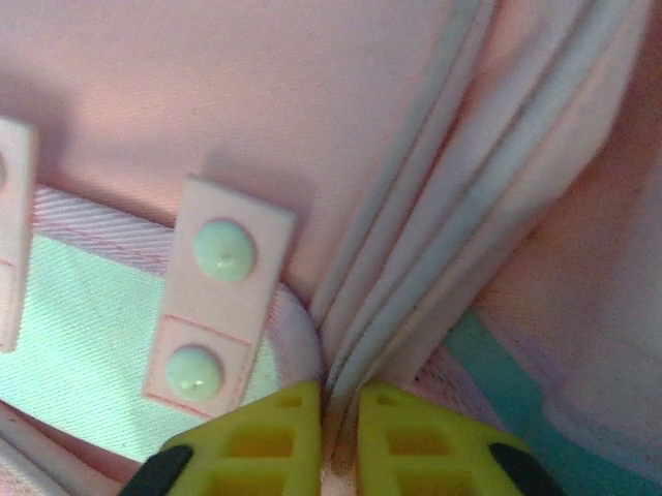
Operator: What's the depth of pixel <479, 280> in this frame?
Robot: 82 mm.
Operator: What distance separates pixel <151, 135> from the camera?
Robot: 91 mm.
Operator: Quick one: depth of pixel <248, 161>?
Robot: 88 mm.
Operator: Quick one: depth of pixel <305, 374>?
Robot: 92 mm.
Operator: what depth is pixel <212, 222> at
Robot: 90 mm.
